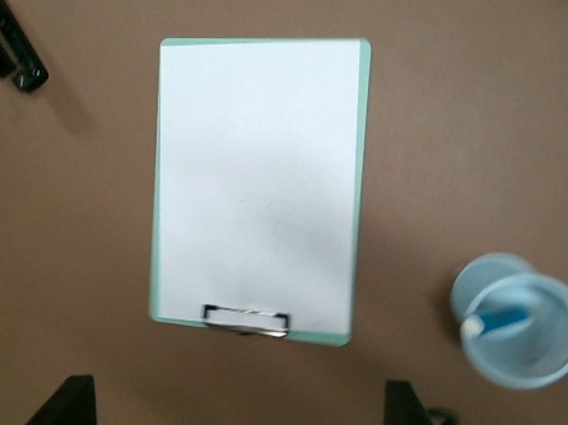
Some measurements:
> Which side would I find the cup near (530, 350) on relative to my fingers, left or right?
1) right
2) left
1) right
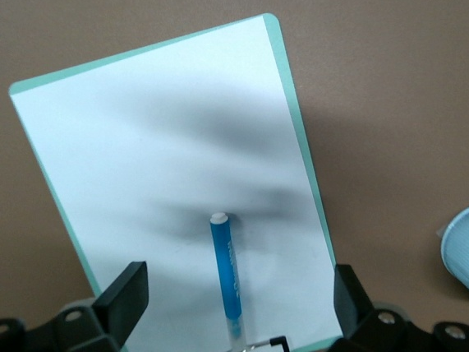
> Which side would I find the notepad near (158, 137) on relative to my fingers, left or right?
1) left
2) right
1) left
